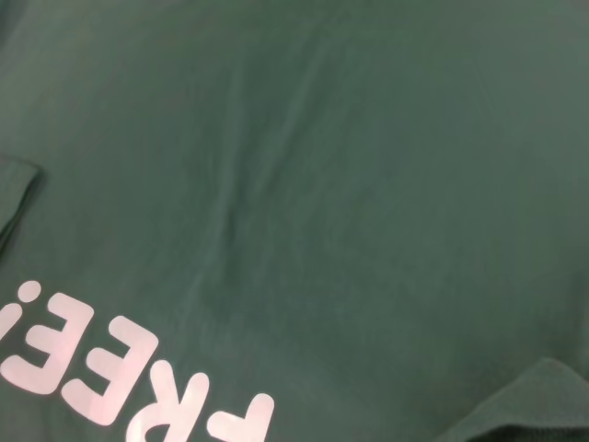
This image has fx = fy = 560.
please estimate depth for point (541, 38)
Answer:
353 millimetres
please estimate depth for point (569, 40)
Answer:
350 millimetres
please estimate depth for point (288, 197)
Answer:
329 millimetres
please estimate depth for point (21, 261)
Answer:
337 millimetres
